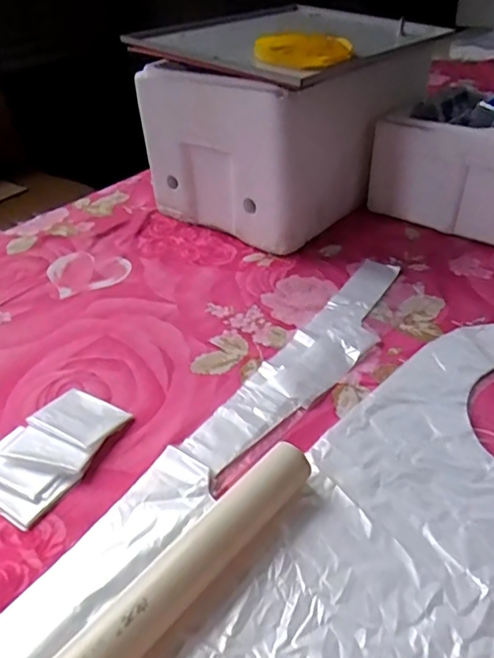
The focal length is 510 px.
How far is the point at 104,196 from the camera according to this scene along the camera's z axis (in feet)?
3.092

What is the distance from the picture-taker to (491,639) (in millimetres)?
347

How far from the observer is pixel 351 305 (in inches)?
25.62

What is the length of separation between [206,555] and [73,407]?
229 millimetres

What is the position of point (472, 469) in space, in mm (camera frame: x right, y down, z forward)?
(199, 124, 454)

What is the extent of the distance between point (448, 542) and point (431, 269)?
0.402 metres

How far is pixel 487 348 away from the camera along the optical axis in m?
0.576

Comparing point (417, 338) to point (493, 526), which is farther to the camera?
point (417, 338)

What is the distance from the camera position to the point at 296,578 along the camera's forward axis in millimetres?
390

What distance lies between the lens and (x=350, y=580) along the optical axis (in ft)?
1.262

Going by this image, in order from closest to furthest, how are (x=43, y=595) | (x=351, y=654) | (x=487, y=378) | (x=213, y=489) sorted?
1. (x=351, y=654)
2. (x=43, y=595)
3. (x=213, y=489)
4. (x=487, y=378)

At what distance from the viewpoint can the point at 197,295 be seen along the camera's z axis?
2.262 ft

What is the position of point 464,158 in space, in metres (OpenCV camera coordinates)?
(0.301, -0.236, 0.712)

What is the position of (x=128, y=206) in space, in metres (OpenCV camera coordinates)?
(-0.207, -0.214, 0.902)

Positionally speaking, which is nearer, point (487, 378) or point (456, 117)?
point (487, 378)

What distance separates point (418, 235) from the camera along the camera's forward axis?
792mm

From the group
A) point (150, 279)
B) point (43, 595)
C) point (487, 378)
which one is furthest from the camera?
point (150, 279)

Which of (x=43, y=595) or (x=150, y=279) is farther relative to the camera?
(x=150, y=279)

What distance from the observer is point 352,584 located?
1.256ft

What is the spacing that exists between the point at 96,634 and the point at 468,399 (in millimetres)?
396

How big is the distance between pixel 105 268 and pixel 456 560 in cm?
57.4

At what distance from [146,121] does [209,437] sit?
0.512 metres

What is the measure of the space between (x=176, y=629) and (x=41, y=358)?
14.07 inches
